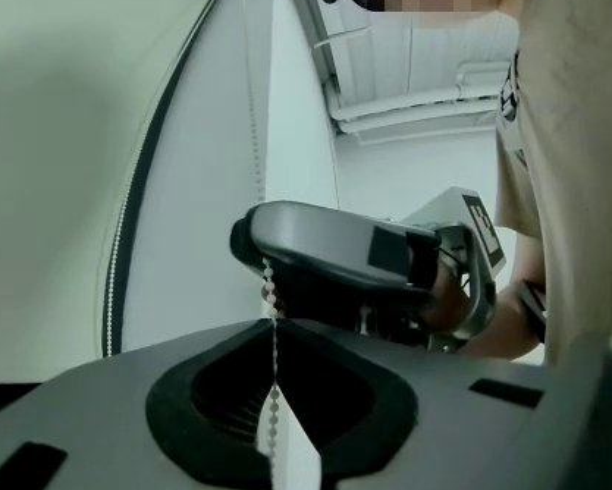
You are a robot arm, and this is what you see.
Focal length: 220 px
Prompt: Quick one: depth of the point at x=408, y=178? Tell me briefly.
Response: It's 176cm away.

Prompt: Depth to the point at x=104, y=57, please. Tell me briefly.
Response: Somewhere near 18cm.

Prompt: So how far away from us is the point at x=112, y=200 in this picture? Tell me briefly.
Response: Approximately 24cm.

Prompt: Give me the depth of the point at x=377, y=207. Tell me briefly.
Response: I'd say 177cm.

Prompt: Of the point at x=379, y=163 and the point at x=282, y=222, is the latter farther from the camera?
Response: No

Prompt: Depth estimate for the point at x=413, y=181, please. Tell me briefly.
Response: Roughly 175cm.

